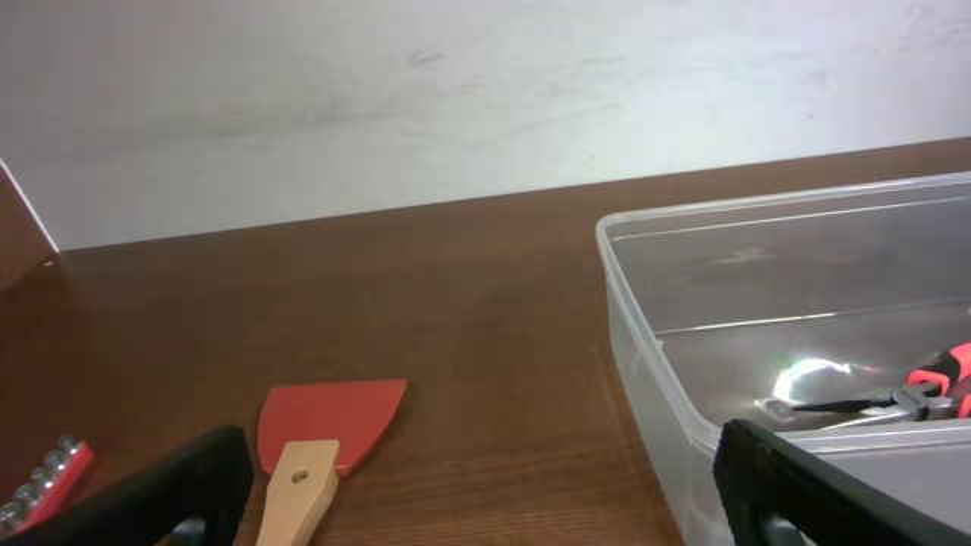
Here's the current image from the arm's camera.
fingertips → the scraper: 247 millimetres
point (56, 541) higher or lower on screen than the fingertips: lower
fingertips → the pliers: 301 millimetres
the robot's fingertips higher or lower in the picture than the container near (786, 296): lower
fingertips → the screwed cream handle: 218 millimetres
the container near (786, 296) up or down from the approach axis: down
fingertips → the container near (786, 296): 336 millimetres
